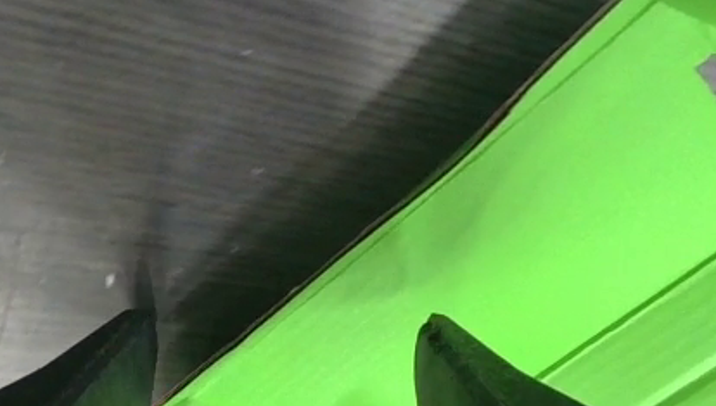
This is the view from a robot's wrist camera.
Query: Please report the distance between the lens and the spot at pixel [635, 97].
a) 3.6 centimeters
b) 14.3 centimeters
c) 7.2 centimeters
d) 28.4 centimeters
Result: b
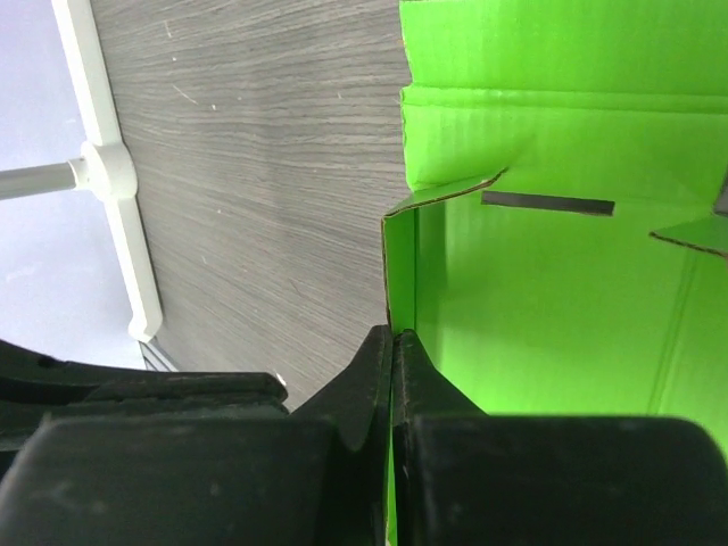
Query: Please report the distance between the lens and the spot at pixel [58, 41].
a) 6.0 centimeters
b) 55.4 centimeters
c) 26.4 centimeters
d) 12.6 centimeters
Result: b
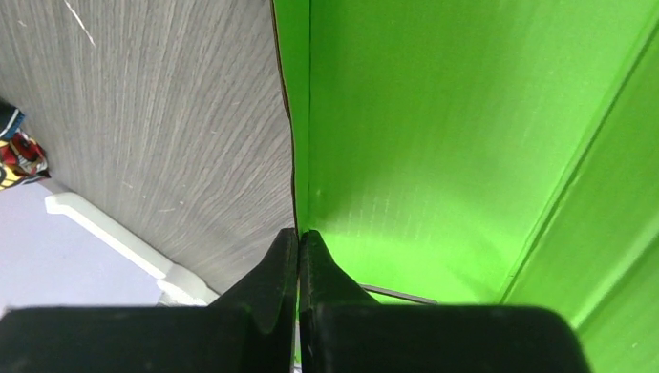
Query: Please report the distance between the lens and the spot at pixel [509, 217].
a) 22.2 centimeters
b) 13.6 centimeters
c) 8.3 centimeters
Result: b
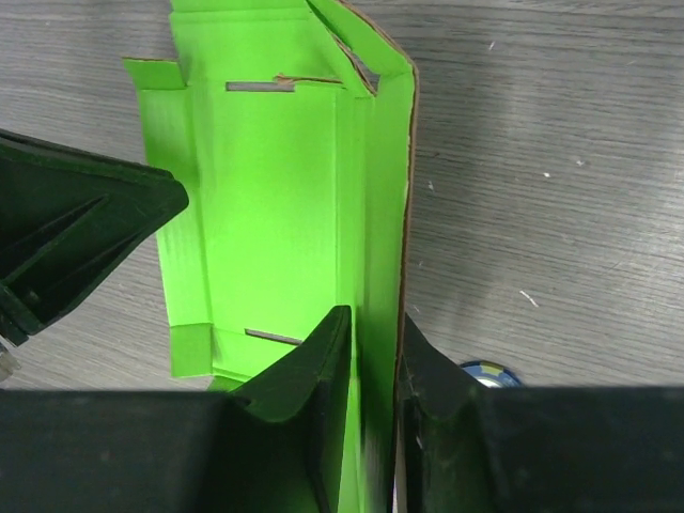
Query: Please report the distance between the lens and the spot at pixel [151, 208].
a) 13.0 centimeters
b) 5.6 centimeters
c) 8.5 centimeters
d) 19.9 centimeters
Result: d
